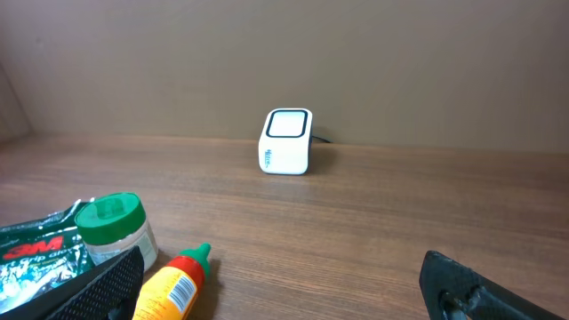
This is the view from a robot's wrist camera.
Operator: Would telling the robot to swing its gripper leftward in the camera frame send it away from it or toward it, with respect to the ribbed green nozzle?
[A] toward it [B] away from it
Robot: [A] toward it
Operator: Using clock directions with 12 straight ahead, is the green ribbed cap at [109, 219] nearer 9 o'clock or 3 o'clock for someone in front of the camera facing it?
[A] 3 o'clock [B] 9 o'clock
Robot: [A] 3 o'clock
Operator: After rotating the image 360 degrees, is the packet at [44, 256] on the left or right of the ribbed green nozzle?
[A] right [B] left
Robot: [B] left
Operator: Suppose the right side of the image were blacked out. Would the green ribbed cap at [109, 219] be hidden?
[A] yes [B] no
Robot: [B] no
